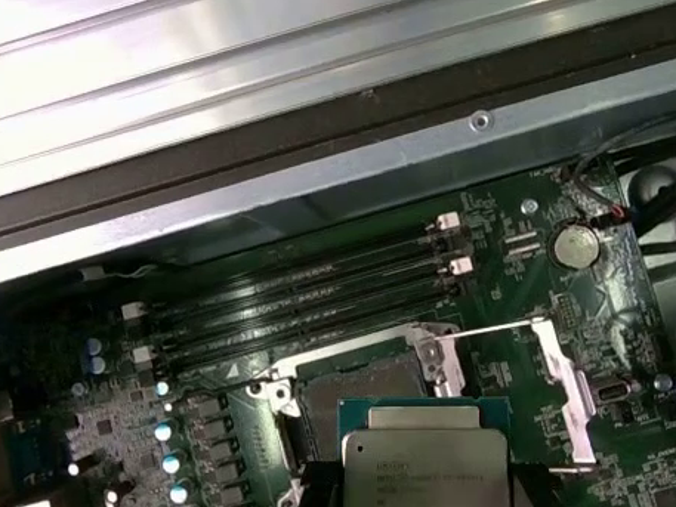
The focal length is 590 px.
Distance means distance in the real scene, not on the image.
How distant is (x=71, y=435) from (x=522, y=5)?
1.018ft

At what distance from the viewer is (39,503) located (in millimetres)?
258

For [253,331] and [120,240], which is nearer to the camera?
[120,240]

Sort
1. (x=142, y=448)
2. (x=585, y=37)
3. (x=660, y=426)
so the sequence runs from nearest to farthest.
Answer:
(x=585, y=37) < (x=660, y=426) < (x=142, y=448)

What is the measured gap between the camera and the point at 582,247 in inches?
10.23

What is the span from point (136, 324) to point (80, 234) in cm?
14.6

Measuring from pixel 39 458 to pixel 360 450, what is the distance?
199mm

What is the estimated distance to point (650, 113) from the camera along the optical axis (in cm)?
21.3

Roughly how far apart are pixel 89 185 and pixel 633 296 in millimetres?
233

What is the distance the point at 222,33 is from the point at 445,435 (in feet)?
0.81

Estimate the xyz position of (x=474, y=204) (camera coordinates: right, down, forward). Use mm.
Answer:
(64, -23, 271)

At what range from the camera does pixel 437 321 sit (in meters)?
0.27

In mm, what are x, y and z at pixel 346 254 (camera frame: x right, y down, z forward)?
(5, 1, 275)

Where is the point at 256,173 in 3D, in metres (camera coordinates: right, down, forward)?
(-0.018, -0.018, 0.130)

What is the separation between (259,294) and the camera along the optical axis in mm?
279

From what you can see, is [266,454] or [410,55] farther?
[410,55]

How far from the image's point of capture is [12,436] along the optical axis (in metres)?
0.28

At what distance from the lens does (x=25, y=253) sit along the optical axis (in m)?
0.14

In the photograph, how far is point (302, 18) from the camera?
309 millimetres

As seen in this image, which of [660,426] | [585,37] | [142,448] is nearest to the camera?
[585,37]

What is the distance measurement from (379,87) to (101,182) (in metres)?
0.07

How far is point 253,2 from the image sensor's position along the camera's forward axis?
0.31 metres

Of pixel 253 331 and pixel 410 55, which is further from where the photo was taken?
pixel 410 55
